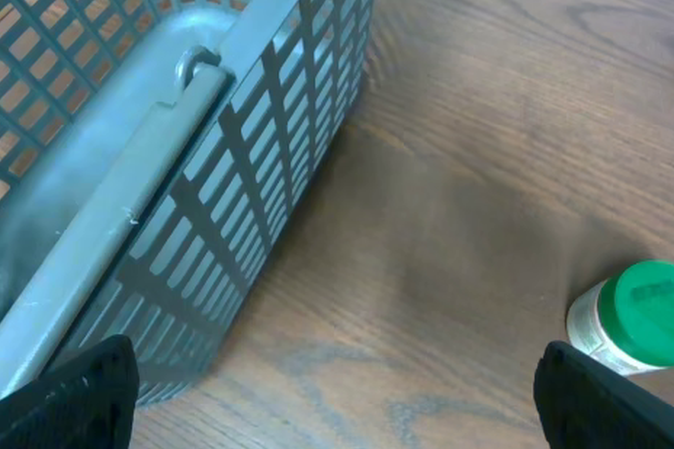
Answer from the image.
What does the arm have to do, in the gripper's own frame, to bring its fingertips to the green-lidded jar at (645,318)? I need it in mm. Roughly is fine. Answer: right: 197 mm / down: 126 mm / forward: 164 mm
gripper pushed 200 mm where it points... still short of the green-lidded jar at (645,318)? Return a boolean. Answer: false
